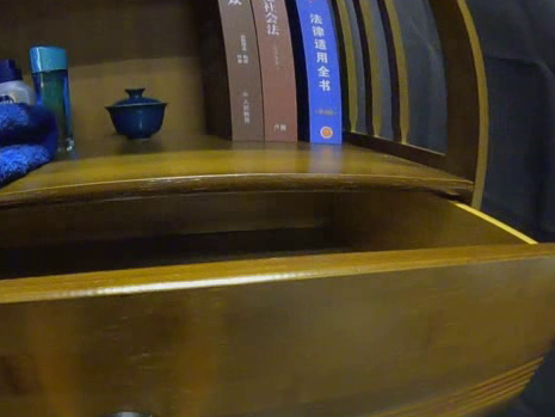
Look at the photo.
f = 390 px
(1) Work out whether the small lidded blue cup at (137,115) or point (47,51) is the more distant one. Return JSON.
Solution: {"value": "small lidded blue cup at (137,115)"}
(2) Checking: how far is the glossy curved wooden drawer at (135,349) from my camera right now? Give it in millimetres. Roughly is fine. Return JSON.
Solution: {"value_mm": 112}
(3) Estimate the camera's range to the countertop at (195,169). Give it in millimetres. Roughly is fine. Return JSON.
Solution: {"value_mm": 240}
